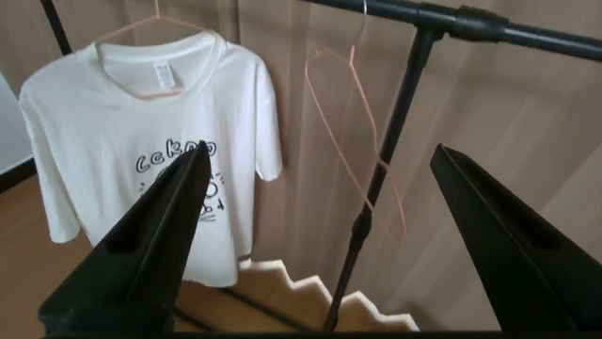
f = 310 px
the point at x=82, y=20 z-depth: 0.961 metres
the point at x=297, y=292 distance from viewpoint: 1.352 metres
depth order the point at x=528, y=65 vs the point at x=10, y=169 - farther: the point at x=10, y=169
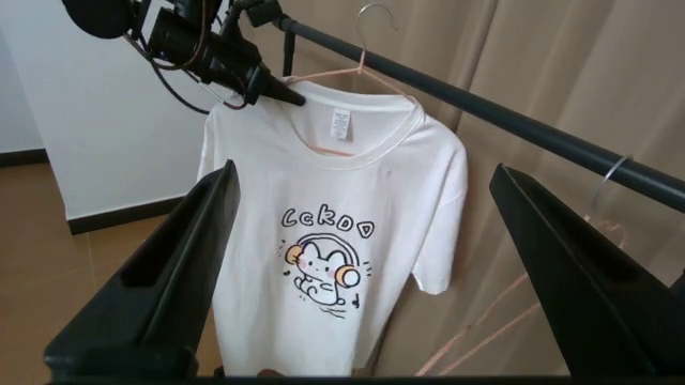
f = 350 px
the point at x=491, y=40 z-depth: 0.636 metres
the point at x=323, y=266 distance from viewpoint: 0.669 metres
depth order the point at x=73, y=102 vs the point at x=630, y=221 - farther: the point at x=73, y=102
